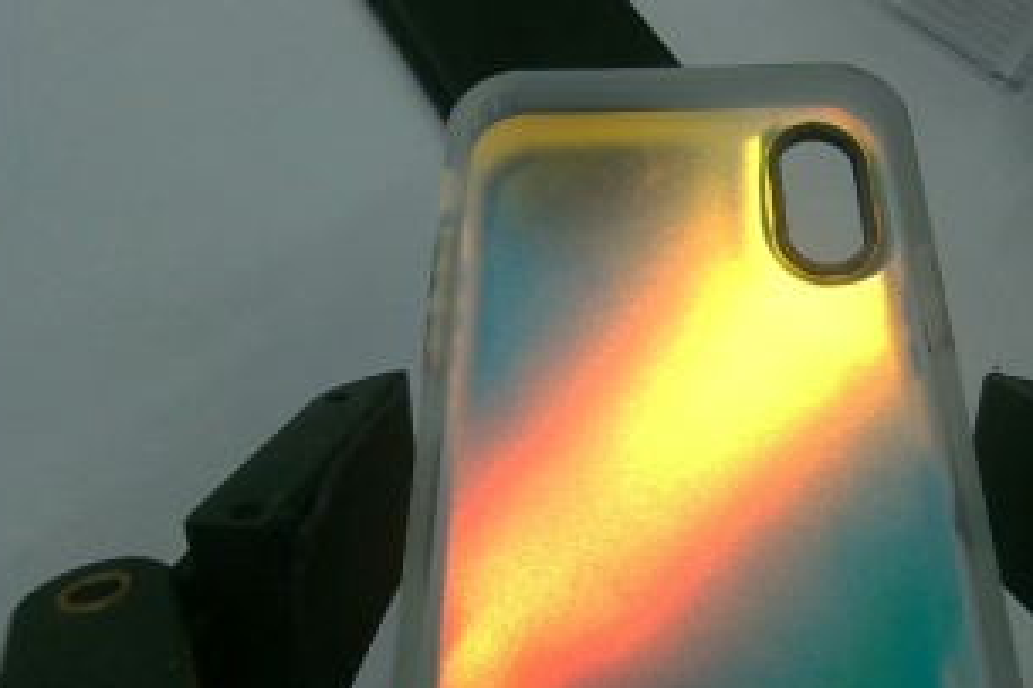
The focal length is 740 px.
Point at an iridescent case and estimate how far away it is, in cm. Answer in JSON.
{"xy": [702, 635], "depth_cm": 7.8}
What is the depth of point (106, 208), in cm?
17.8
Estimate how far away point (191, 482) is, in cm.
15.3
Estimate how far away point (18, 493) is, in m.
0.14
